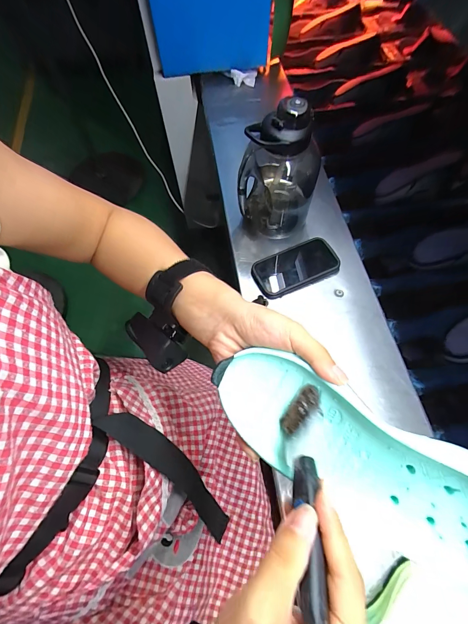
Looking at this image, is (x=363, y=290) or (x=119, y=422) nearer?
(x=119, y=422)

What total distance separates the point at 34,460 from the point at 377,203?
75.0 centimetres

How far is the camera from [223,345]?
24.7cm

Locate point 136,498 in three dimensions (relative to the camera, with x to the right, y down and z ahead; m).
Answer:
(-0.102, 0.196, 0.320)

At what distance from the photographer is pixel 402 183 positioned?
0.673 m

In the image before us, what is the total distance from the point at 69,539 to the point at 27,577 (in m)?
0.040

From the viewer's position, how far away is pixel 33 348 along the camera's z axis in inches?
8.21

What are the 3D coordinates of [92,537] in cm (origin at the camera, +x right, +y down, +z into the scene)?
(-13.1, 20.8, 28.2)

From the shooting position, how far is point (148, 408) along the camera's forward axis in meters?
0.352

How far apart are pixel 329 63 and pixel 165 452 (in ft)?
3.600

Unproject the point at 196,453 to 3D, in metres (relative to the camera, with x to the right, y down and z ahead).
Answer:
(-0.047, 0.175, 0.376)

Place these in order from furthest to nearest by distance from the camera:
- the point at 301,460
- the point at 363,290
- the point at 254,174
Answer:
the point at 363,290, the point at 254,174, the point at 301,460

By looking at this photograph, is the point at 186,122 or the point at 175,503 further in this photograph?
the point at 186,122

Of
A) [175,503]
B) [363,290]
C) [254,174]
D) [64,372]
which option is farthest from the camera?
[363,290]

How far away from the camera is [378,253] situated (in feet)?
2.125

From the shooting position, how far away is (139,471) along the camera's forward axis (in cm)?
32.6

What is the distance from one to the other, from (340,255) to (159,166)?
37.15 inches

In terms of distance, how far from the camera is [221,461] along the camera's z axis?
429mm

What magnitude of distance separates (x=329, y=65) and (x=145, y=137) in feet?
2.245

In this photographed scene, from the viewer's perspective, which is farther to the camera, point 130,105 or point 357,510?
point 130,105

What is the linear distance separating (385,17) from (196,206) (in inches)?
33.22

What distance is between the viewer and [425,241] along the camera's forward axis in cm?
62.0

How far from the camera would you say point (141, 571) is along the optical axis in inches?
13.61
